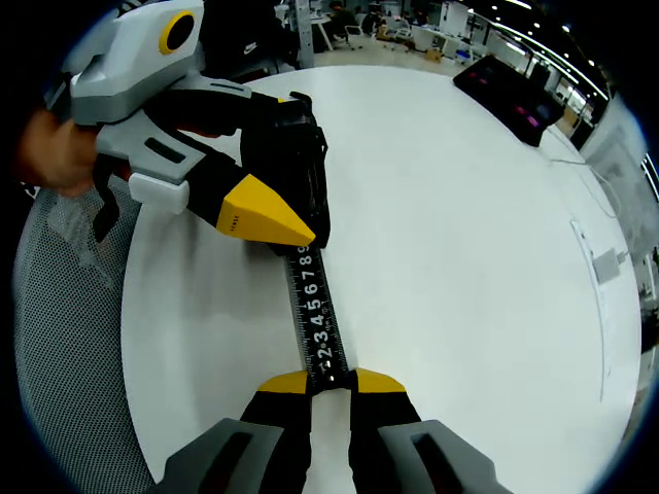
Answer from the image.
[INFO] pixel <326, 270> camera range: 149 mm
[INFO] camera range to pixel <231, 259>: 156 mm
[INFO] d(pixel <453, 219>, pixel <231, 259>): 185 mm
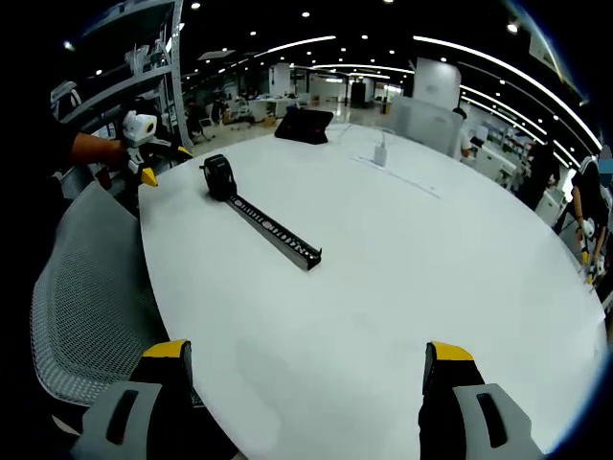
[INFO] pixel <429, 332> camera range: 186 mm
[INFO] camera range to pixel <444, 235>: 309 mm
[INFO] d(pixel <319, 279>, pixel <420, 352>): 148 mm
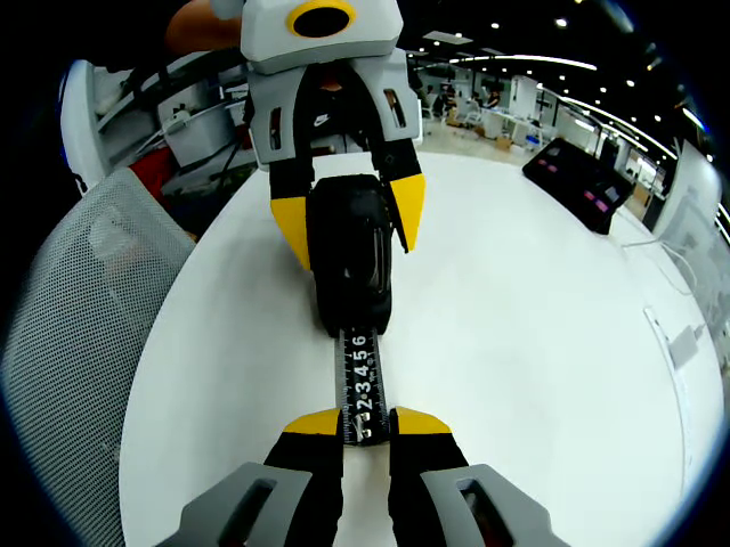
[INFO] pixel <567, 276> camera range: 192 mm
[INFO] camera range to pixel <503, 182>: 350 mm
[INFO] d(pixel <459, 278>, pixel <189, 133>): 1277 mm
